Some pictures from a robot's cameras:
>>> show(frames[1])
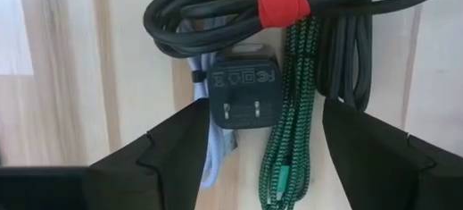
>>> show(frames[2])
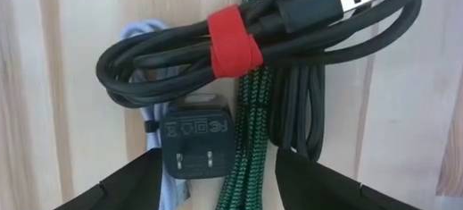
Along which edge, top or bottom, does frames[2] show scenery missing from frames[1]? top
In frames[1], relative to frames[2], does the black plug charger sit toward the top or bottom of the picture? top
